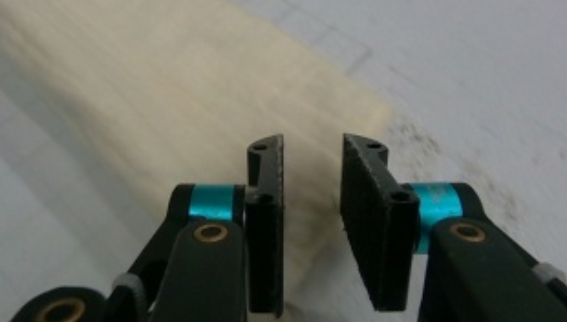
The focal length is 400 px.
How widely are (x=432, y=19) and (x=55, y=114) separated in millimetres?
155

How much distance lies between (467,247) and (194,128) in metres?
0.09

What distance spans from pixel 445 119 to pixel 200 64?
0.300 feet

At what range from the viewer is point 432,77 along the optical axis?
154 millimetres

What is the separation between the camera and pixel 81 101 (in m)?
0.14

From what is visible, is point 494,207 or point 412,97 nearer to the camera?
point 494,207

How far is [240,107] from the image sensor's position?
5.21 inches

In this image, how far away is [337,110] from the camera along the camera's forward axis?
13.1 centimetres

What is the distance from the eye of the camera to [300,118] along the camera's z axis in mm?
127

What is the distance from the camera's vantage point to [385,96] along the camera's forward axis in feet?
0.49

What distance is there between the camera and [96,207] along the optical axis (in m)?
0.12

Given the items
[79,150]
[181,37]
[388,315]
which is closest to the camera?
[388,315]

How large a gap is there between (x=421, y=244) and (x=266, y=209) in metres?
0.03

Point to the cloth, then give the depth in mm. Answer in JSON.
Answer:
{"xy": [112, 55], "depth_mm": 151}

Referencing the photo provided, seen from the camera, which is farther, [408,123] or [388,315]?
[408,123]

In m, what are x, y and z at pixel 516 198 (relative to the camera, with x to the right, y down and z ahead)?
(0.075, 0.012, 0.130)

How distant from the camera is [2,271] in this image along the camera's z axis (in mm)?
110

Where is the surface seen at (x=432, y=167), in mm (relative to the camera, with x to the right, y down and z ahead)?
(50, 2, 134)
